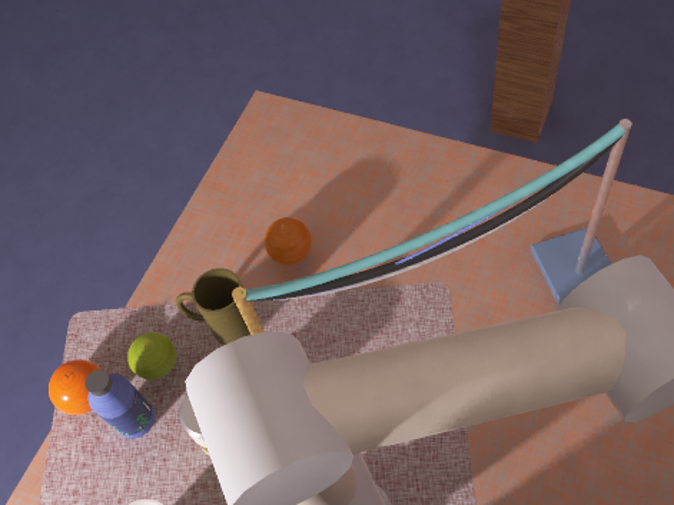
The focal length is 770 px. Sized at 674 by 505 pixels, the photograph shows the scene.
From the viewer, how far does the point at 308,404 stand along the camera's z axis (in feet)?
1.866

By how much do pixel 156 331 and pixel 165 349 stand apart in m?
0.083

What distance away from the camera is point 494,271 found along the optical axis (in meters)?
1.143

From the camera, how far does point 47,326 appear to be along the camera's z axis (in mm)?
2124

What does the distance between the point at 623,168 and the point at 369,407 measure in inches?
71.76

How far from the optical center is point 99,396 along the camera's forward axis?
974mm

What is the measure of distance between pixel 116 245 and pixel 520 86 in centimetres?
122.1

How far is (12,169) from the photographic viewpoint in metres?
2.432

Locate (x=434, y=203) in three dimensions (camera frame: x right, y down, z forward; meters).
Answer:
(0.154, -0.077, 1.217)

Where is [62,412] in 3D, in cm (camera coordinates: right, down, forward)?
(-38.8, 22.7, 110.5)

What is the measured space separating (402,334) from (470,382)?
0.516 meters

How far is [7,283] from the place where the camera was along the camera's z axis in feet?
7.256

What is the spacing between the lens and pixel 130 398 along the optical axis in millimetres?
1002

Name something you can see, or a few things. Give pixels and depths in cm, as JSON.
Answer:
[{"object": "bottle", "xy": [119, 404], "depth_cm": 98.8}, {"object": "mug", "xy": [213, 298], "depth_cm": 111.6}]

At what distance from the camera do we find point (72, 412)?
1.062 m
